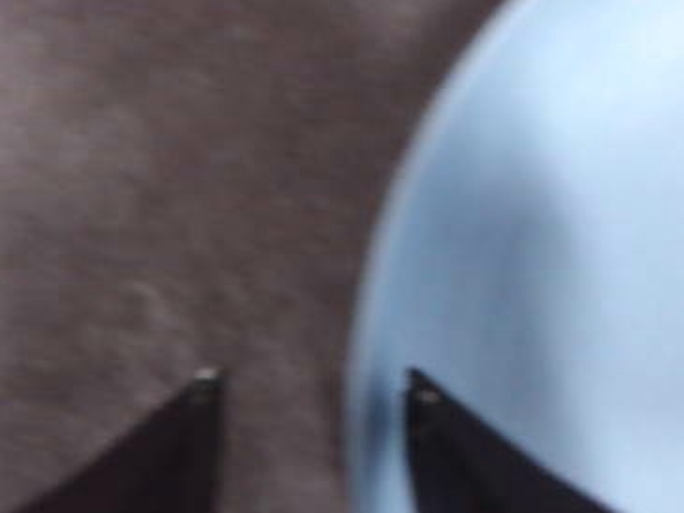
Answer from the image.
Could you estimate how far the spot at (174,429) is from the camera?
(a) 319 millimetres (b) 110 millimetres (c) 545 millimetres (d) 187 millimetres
(b)
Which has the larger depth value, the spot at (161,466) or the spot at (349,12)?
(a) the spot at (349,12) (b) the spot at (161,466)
(a)
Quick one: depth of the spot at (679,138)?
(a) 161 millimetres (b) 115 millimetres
(a)
